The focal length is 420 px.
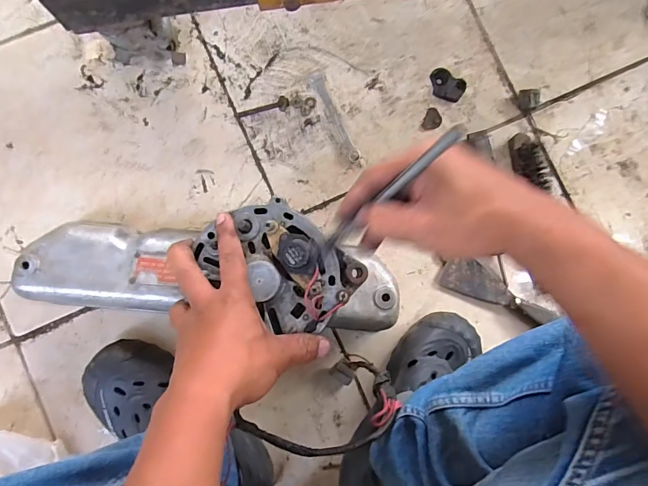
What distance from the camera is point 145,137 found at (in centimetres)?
61.0

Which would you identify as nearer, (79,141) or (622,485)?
(622,485)

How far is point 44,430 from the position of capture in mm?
577

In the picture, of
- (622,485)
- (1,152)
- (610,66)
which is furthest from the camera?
(610,66)

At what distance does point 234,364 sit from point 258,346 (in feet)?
0.082

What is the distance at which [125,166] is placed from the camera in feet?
1.986

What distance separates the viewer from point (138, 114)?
610 millimetres

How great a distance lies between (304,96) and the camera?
2.047 ft

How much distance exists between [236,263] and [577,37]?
655mm

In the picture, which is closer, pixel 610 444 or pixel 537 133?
pixel 610 444

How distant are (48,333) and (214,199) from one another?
296 millimetres

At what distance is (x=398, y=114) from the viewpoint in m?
0.639

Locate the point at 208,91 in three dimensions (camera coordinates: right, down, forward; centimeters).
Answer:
(-17.0, -22.3, 61.7)

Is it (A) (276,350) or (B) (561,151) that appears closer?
(A) (276,350)

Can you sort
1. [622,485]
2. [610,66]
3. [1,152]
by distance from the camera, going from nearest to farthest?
1. [622,485]
2. [1,152]
3. [610,66]

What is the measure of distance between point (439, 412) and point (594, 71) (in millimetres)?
586

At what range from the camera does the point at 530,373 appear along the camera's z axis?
38.9 cm

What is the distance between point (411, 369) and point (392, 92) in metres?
0.402

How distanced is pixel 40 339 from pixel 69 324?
0.046 metres

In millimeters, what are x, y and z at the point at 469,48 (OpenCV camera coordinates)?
(221, -296, 640)

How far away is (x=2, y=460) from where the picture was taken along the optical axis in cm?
52.0

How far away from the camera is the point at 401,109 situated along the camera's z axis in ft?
2.098

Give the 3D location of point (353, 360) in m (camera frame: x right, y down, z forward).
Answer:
(0.041, 0.163, 0.583)
